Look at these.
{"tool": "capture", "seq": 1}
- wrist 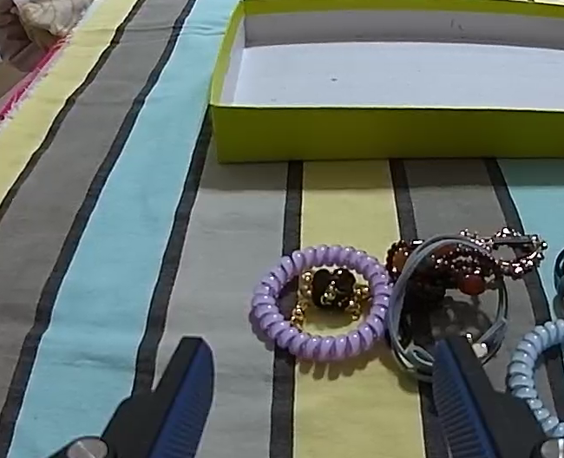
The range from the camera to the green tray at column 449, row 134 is 25.6 centimetres.
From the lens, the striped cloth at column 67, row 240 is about 24.0 centimetres away.
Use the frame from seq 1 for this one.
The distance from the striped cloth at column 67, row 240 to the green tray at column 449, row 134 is 19.4 centimetres.
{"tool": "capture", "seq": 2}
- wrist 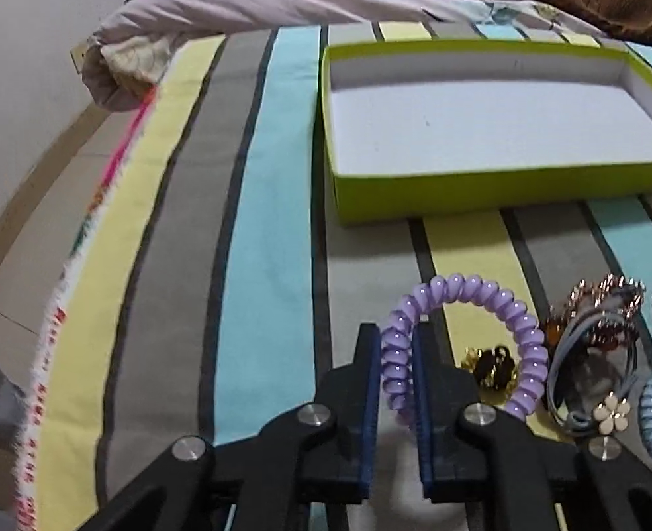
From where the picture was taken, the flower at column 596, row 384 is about 14.6 centimetres away.
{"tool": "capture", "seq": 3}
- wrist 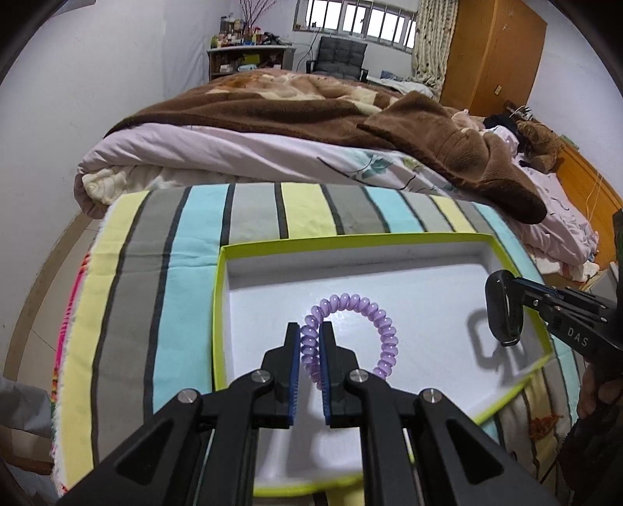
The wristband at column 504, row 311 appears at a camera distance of 13.6 centimetres.
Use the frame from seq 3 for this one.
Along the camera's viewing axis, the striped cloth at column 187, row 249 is 18.6 centimetres out.
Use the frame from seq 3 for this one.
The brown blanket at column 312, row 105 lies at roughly 52.0 centimetres from the camera.
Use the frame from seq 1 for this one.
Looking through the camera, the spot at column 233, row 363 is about 19.2 centimetres away.
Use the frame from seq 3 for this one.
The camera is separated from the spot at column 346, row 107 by 55.5 centimetres.
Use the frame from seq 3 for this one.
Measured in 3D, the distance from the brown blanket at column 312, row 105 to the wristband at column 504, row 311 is 61.3 centimetres.
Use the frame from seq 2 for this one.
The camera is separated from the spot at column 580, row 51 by 26.4 centimetres.
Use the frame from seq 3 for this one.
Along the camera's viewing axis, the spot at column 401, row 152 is 45.8 centimetres out.
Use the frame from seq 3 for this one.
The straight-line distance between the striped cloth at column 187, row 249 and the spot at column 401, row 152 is 47.8 centimetres.
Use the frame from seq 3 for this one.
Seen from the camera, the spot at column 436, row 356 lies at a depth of 15.6 centimetres.
